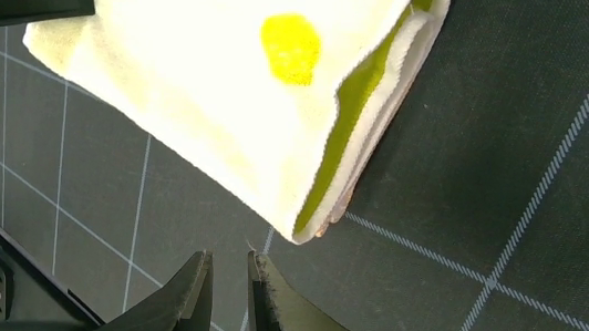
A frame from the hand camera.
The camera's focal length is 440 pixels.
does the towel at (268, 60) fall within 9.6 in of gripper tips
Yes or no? Yes.
